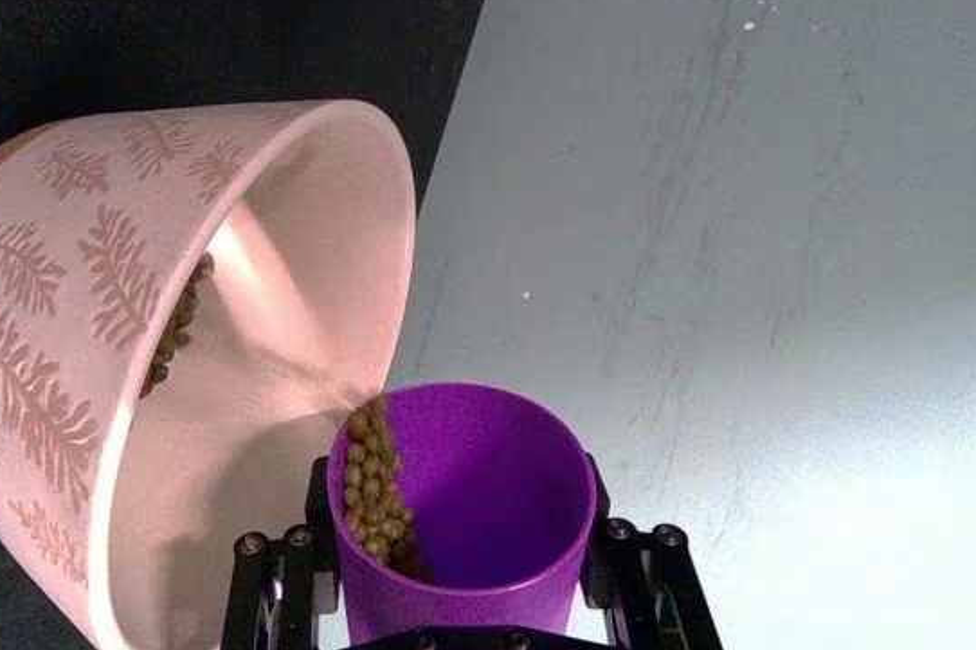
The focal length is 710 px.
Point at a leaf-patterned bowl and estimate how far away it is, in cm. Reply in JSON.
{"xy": [51, 265], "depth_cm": 12.8}
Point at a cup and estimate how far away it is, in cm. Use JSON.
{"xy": [496, 481], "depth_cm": 16.6}
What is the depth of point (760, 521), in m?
0.643
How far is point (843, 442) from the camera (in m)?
0.634
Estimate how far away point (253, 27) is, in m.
0.249
